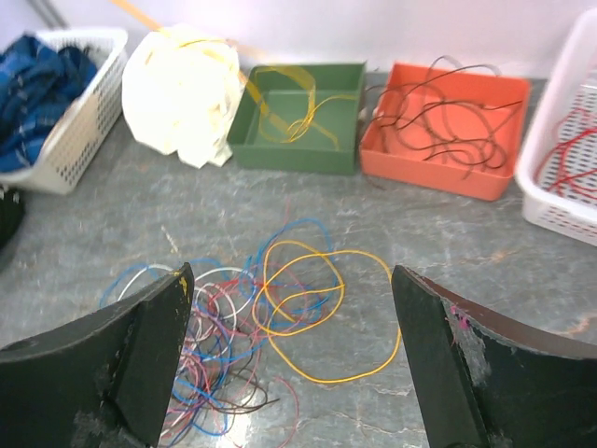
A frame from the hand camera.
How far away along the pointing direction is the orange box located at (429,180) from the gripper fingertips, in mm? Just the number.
295
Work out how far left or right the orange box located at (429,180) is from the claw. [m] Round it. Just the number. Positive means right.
0.19
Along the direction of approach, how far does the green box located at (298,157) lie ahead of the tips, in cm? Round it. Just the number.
35
